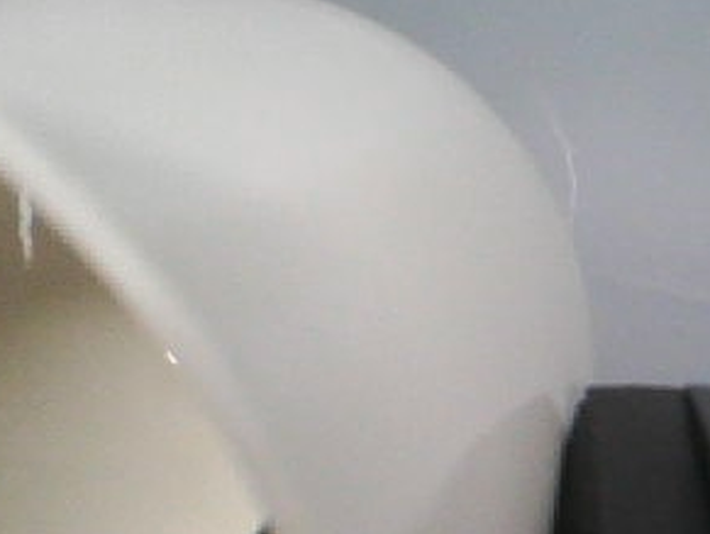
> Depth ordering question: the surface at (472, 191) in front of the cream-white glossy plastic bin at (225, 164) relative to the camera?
no
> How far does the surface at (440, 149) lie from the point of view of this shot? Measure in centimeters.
11.2
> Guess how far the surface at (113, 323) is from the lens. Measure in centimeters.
17.5
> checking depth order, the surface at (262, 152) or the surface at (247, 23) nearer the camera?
surface at (262, 152)
